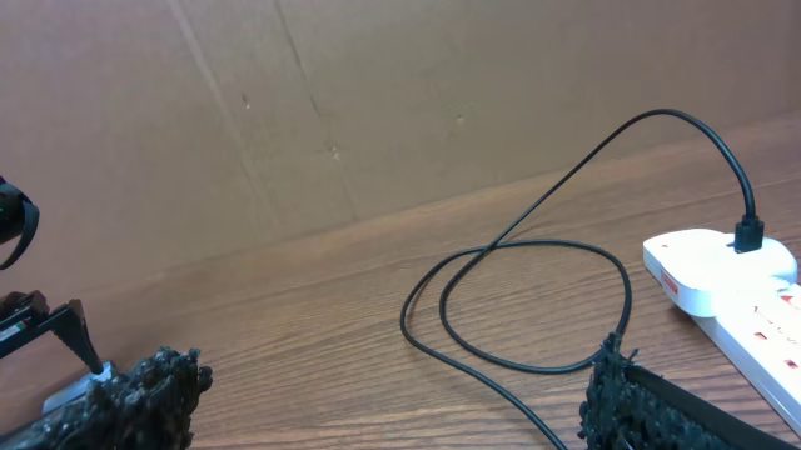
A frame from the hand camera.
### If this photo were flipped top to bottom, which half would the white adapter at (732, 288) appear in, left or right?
right

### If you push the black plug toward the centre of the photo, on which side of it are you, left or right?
right

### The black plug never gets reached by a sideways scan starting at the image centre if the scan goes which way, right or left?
left

